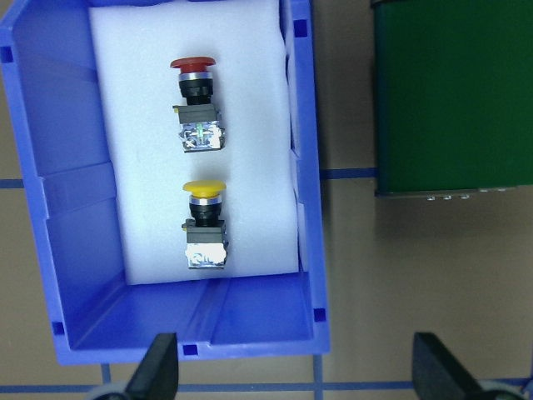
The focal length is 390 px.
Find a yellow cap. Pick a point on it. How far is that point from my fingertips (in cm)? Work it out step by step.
Where the fingertips would meet: at (298, 340), depth ≈ 16.0 cm
Yellow cap: at (204, 189), depth ≈ 33.6 cm
Ahead = object depth − fingertip depth = 33.6 − 16.0 = 17.6 cm
Right of the fingertips ≈ -6.8 cm
Down from the fingertips ≈ -6.8 cm
Straight-line distance = √(ahead² + right² + down²) = √(17.6² + (-6.8)² + (-6.8)²) = 20.1 cm
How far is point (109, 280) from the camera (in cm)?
34.8
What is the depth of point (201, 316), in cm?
31.8
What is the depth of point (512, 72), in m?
0.310
